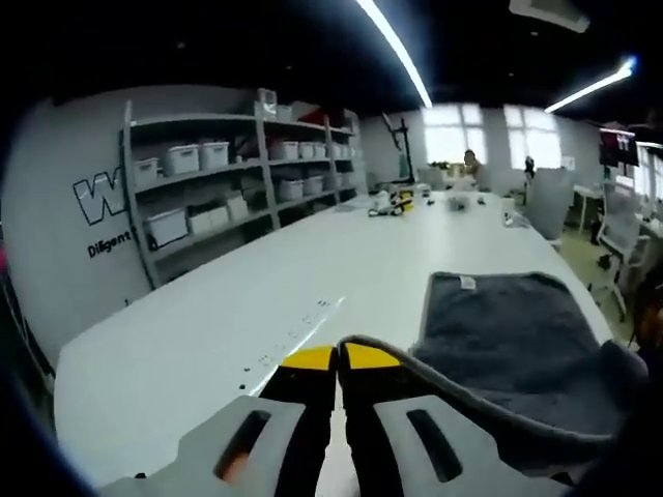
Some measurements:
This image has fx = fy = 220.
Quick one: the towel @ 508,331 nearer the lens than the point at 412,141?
yes
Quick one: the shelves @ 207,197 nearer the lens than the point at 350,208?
no
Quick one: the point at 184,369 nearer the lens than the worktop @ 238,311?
yes
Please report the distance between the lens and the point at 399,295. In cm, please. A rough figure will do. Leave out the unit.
41
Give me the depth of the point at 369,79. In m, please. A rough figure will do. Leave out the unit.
3.48
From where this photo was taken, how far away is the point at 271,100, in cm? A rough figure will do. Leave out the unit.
225
